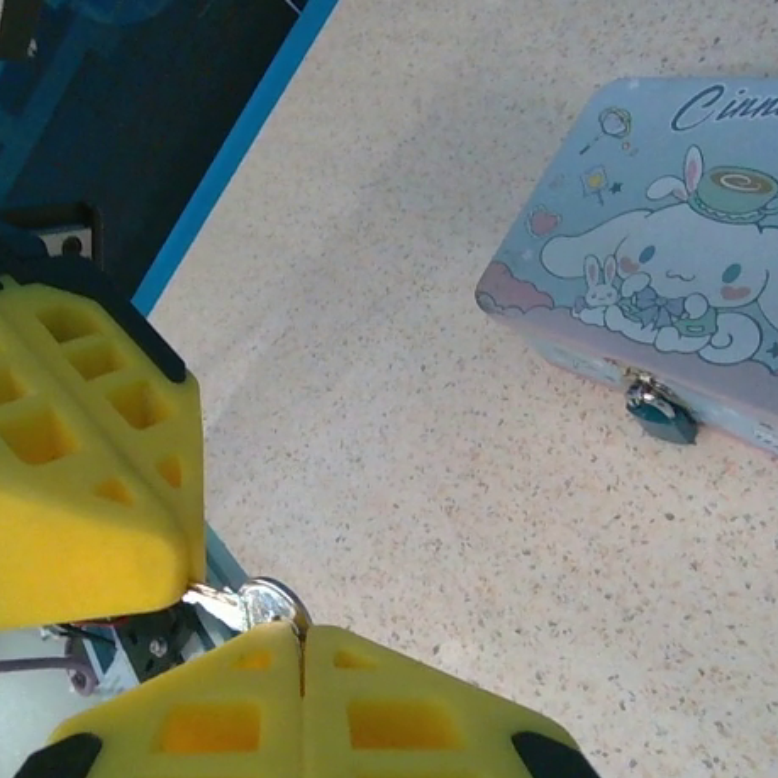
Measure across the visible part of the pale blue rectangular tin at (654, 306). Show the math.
True size ~ 16.3 cm
Opposite edges: (654, 78), (654, 434)
Size in pixels = 434 - 78 = 356 px
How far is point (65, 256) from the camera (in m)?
0.136
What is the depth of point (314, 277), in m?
0.551
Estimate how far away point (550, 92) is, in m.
0.444
